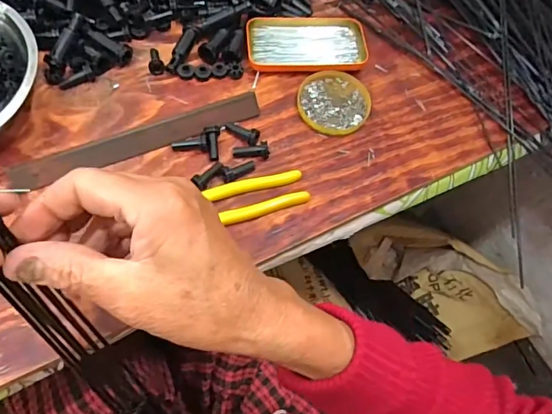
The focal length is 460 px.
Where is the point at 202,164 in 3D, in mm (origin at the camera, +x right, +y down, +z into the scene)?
(-79, -46, 495)

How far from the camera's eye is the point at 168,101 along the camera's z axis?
1.725ft

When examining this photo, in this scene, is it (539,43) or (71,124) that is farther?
(539,43)

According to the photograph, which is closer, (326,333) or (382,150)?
(326,333)

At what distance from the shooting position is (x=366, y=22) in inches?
24.02

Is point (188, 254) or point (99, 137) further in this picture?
point (99, 137)

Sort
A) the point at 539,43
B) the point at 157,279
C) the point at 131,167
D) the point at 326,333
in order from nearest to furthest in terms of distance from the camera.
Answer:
the point at 157,279 < the point at 326,333 < the point at 131,167 < the point at 539,43

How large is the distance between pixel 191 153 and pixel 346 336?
30.3cm

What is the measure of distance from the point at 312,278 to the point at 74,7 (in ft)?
2.822

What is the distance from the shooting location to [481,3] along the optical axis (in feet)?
1.908

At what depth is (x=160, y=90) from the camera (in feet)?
1.742

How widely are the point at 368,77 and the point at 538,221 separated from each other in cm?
67.5

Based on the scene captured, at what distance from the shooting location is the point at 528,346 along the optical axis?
120.1cm

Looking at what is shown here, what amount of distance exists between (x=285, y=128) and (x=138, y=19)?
0.224m

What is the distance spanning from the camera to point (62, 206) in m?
0.221

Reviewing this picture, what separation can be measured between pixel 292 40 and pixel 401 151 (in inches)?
7.76

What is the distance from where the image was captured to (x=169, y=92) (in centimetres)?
53.1

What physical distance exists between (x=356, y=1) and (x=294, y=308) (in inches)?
19.50

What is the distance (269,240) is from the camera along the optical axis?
1.526 ft

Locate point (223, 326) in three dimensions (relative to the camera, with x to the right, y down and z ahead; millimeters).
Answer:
(-25, 56, 221)

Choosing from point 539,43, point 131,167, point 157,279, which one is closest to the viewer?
point 157,279

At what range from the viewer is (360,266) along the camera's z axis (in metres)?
1.164

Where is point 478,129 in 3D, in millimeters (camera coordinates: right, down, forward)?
(240, -92, 554)
